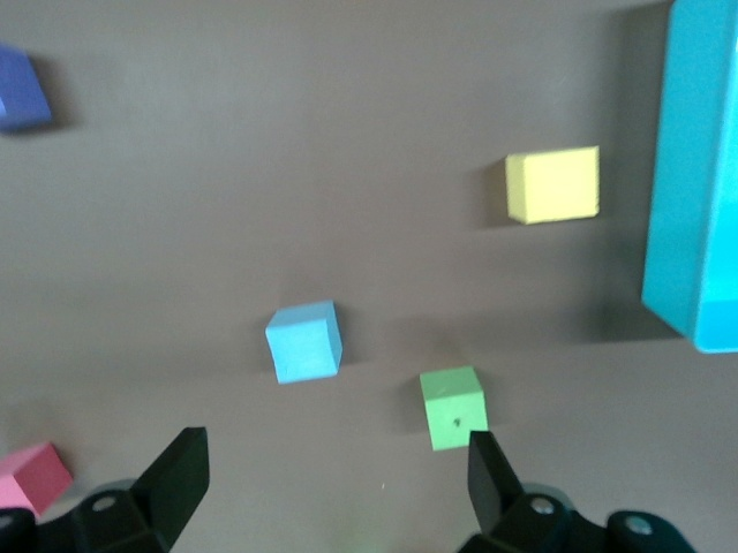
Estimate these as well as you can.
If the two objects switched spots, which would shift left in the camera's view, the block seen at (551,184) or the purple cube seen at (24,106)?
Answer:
the block
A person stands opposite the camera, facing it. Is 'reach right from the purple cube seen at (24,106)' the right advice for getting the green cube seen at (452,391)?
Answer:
no
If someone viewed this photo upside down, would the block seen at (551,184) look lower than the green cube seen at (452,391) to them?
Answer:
yes
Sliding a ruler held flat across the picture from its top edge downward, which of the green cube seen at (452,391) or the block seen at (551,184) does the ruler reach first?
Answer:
the block
